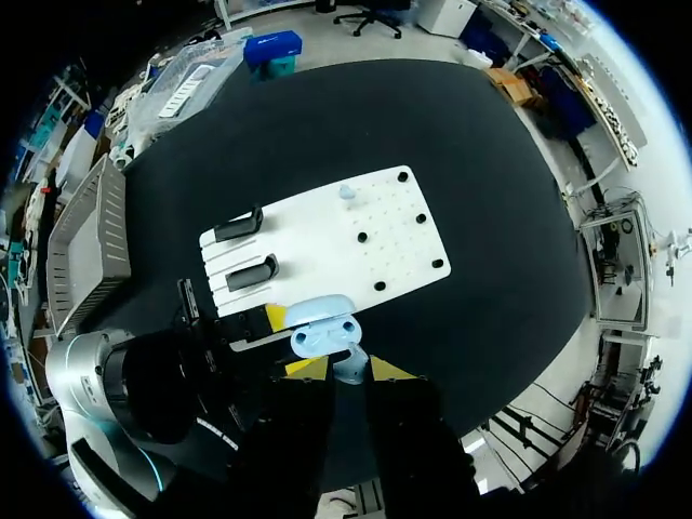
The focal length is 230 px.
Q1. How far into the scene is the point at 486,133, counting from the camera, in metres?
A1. 0.31

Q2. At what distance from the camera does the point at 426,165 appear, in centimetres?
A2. 29

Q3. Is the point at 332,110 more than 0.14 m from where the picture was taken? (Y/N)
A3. Y.

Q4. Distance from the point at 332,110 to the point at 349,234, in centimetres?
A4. 21

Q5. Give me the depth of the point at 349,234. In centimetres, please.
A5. 27

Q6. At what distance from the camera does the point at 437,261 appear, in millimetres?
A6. 269

